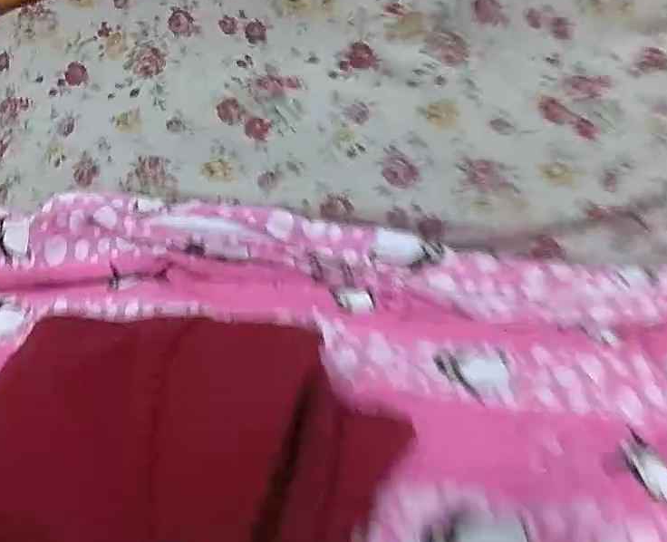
Input: Roughly how far is point (172, 92) from point (82, 329) in the actual scene (inches)?
Output: Best guess: 9.7 inches.
Input: Camera-wise, point (338, 498) or point (172, 92), which is closer?
Output: It's point (338, 498).
Input: distance point (338, 498) and point (91, 94)
[inches]
Output: Looks like 16.5 inches.
Input: What is the depth value of point (100, 299) (inches)?
Output: That's 16.2 inches.
Input: Which is the far one, point (515, 327) or point (91, 94)?
Output: It's point (91, 94).
